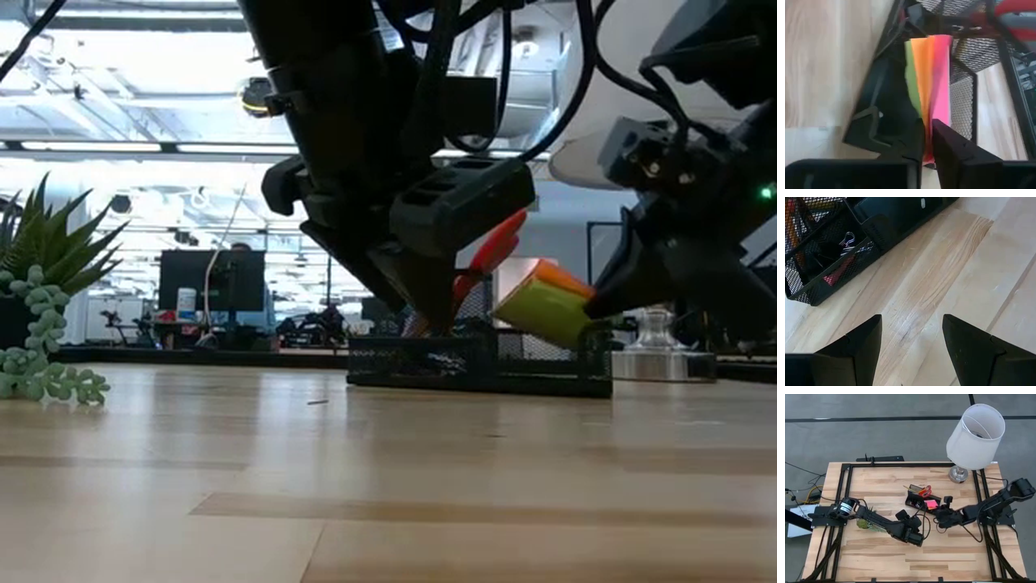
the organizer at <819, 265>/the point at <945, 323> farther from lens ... organizer at <819, 265>
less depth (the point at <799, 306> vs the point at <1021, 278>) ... point at <1021, 278>
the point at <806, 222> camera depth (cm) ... 16.5
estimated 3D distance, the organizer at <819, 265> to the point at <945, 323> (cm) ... 16.6
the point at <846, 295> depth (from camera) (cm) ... 18.7
